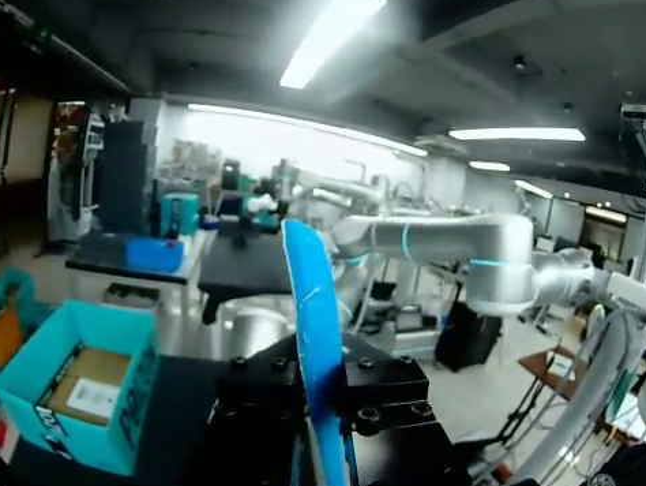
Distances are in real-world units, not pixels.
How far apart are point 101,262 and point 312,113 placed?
17.506 ft

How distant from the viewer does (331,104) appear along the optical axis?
5643 millimetres

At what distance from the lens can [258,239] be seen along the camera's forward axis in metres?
2.229

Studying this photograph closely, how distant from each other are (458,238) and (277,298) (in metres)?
1.042

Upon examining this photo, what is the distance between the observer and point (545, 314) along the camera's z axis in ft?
11.394

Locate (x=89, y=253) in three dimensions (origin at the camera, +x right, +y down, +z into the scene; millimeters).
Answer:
(-1305, 70, 1217)

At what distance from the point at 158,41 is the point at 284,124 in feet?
10.709

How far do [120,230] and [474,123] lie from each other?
5.959m

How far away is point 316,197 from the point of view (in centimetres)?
224.7

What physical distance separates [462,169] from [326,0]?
5887 mm

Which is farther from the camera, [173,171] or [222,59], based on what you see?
[173,171]

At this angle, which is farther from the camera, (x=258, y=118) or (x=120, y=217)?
(x=258, y=118)

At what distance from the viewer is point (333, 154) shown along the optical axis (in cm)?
628.1

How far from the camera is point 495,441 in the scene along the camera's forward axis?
0.801 meters

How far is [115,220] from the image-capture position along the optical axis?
144.8cm

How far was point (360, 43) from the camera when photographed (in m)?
3.076

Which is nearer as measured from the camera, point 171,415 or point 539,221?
point 171,415

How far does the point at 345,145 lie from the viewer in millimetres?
6321

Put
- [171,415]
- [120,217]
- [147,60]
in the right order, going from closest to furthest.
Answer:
[171,415] → [120,217] → [147,60]

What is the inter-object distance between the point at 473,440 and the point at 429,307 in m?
1.627

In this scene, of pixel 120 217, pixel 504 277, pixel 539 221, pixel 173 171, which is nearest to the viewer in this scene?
pixel 504 277

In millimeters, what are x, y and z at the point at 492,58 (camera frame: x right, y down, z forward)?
(2115, -2284, 2572)

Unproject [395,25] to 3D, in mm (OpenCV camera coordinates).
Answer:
(730, -2182, 2221)
